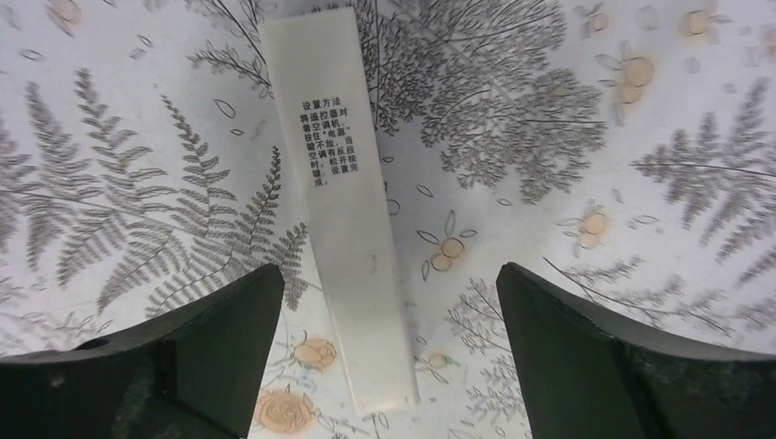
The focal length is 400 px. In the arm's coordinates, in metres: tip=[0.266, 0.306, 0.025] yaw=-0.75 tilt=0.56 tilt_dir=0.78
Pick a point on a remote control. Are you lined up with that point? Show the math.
Remote control: at (343, 201)
Spot straight below the gripper: (389, 272)
Error right in the image: about -0.015 m
Error up in the image: about 0.030 m
Image right, in the arm's axes = (cos(yaw), sin(yaw)) = (cos(-0.75), sin(-0.75)) = (0.732, -0.682)
Image up, in the arm's axes = (-sin(yaw), cos(yaw)) = (0.682, 0.732)
Move = error right * image right + error up * image up = -0.015 * (0.732, -0.682) + 0.030 * (0.682, 0.732) = (0.009, 0.032) m
Target = tip + move = (0.266, 0.306) + (0.009, 0.032) = (0.275, 0.338) m
Length of the move = sqrt(0.009^2 + 0.032^2) = 0.033 m
Lined up (within 0.02 m)? 0.033 >= 0.02, so no
